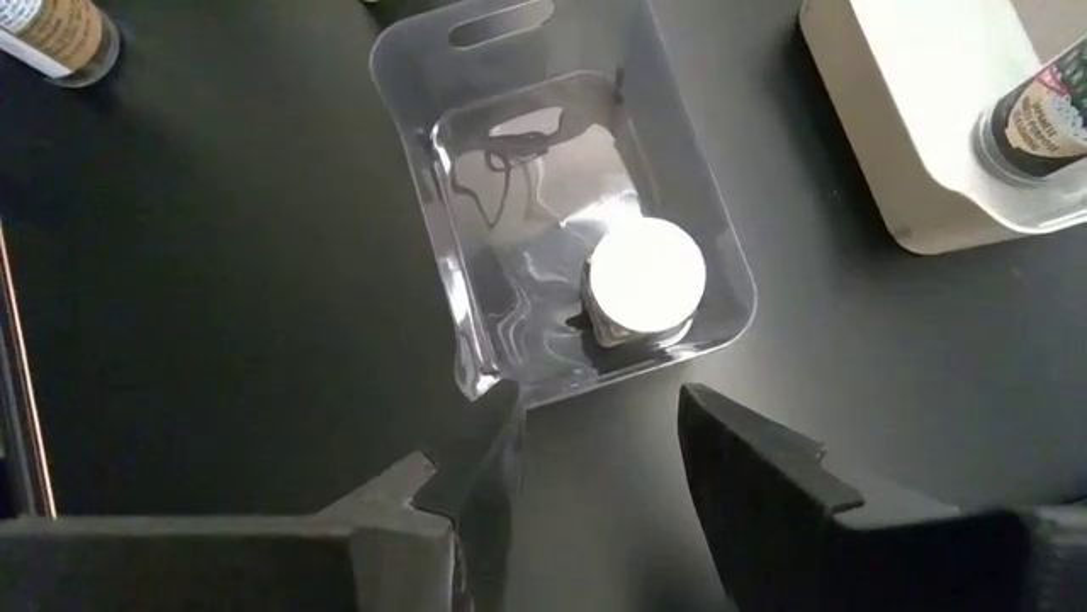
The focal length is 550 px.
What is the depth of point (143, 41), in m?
0.365
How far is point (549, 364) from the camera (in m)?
0.325
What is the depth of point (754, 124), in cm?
33.9
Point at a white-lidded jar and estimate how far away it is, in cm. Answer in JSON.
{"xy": [642, 283], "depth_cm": 20.6}
